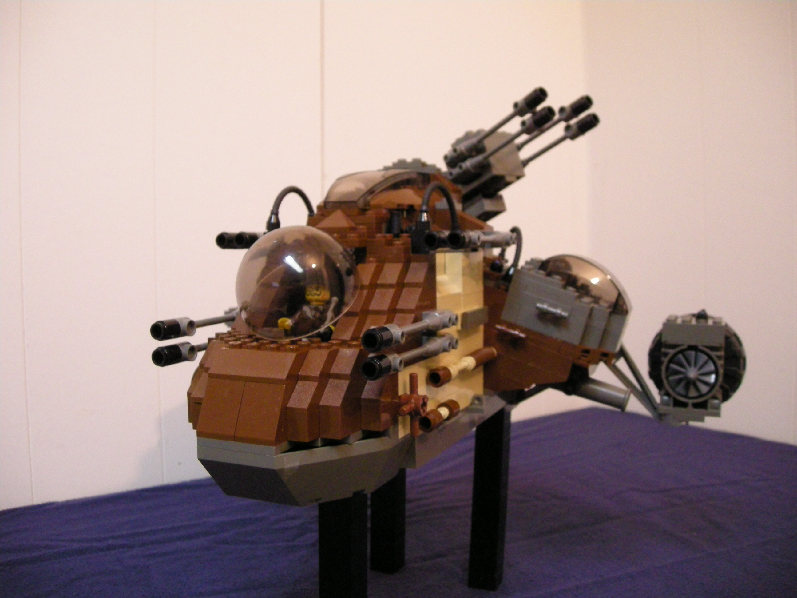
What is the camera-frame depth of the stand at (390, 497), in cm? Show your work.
Opposite edges: (497, 411), (496, 589)
Real size across the line of sight ≈ 9.5 cm
Size in pixels = sqrt((497 - 496)^2 + (589 - 411)^2) = 178 px
Focal length ≈ 800 px
Distance = focal length * real size / size in pixels = 800 * 9.5 / 178 = 42.7 cm
